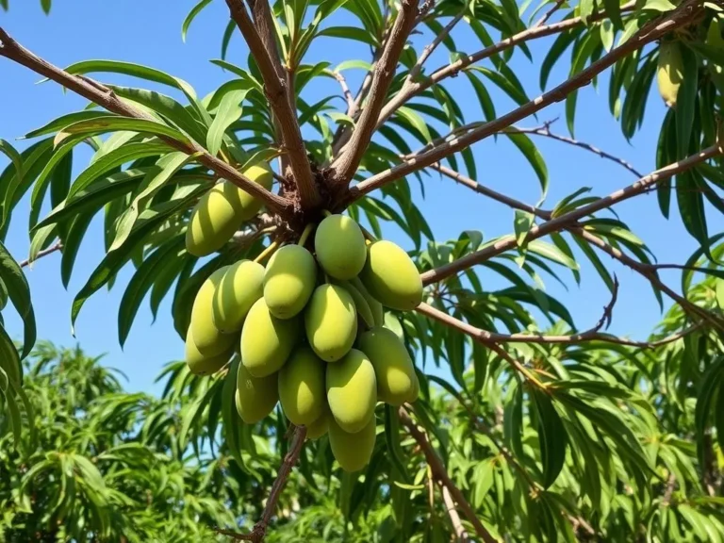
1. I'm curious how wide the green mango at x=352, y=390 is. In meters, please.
0.05 m
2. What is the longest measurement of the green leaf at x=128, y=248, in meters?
0.24 m
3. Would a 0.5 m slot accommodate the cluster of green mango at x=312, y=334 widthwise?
yes
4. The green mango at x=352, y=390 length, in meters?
0.09 m
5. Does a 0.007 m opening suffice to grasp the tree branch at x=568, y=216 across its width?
no
